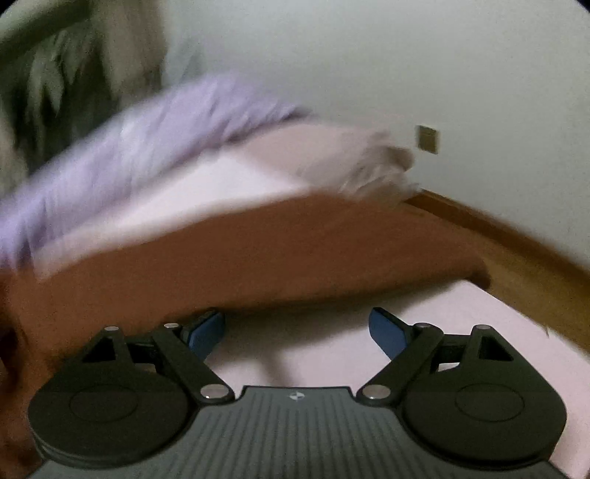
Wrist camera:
Query: Ranking the surface at 466,116 and the sheet at 313,350 by distance from the camera, which comes out farther?
Result: the surface at 466,116
Query: checking depth order, the surface at 323,314 or the surface at 379,108 nearer the camera?
Result: the surface at 323,314
Query: Estimate depth: the surface at 239,116.
Result: 49.7 cm
Query: I want to know how far the surface at 389,375 is from the camera.
Result: 6.3 cm
Query: whether the surface at 356,107 is farther from the viewer than the surface at 241,368
(yes/no)
Result: yes
Query: In three-dimensional space, how far apart are the sheet at 313,350 and the surface at 389,375?
Result: 9.3 cm
